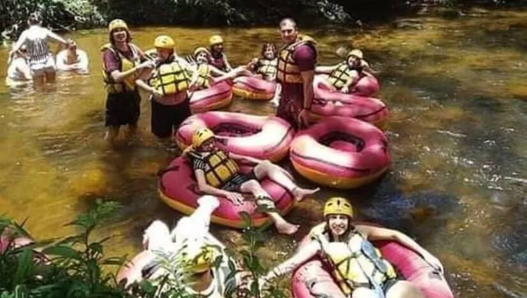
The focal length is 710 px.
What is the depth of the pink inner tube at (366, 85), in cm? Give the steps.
Endpoints: (350, 87), (379, 87)
Physical size ≈ 34.3 cm
Apparent size = 379 - 350 = 29 px
Distance from the camera = focal length · physical size / apparent size = 710 · 34.3 / 29 = 839.8 cm
